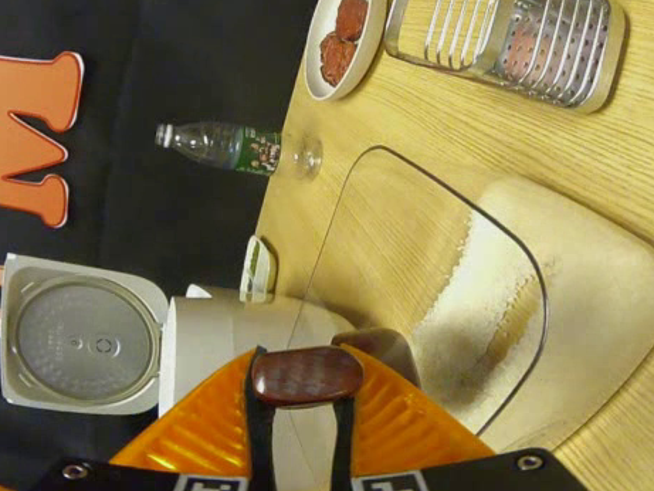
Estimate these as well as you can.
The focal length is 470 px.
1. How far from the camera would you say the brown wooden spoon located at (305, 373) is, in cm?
About 11.6 centimeters.
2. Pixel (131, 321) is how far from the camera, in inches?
About 21.8 inches.
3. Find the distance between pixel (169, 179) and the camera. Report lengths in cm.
About 83.1 centimeters.
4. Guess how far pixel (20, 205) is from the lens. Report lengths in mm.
About 751 millimeters.
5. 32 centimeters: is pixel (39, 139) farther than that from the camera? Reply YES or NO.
YES.
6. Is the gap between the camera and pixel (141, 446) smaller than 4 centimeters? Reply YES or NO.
NO.
